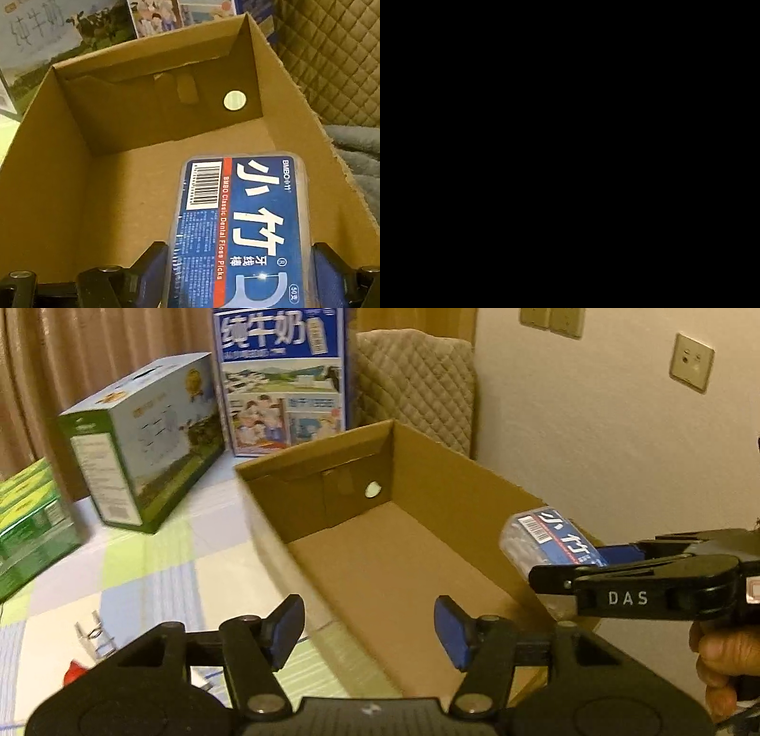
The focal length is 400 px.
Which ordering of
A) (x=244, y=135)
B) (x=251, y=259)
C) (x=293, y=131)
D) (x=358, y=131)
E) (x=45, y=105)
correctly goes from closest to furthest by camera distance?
(x=251, y=259)
(x=293, y=131)
(x=45, y=105)
(x=244, y=135)
(x=358, y=131)

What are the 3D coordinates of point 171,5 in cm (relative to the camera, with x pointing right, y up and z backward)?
(-3.2, 22.1, -57.3)

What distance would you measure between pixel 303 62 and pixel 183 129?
0.315m

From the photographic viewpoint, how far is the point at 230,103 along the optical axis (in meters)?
0.439

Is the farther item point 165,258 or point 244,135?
point 244,135

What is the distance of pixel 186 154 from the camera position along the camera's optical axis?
0.436m

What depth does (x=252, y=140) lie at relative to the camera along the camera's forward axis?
0.427 metres

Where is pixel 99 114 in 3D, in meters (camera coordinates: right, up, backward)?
(-0.099, 0.043, -0.433)

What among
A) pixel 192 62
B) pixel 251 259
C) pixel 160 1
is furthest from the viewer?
pixel 160 1

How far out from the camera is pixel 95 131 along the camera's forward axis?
17.60 inches

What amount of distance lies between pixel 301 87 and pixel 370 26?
0.542 feet

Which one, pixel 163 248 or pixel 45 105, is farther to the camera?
pixel 45 105

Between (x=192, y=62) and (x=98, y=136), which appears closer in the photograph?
(x=192, y=62)

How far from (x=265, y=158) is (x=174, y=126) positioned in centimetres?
29.8

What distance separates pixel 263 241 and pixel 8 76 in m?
0.520

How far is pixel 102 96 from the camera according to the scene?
0.420 m

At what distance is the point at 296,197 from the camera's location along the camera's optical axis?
13.9 centimetres

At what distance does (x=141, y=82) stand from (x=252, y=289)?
12.78 inches

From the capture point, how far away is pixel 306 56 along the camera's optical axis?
0.651 meters

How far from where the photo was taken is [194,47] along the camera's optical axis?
391 mm

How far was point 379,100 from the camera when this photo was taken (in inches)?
27.24

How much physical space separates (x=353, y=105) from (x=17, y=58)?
1.901 ft

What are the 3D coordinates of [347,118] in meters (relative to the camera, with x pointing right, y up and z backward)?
(0.293, 0.068, -0.715)
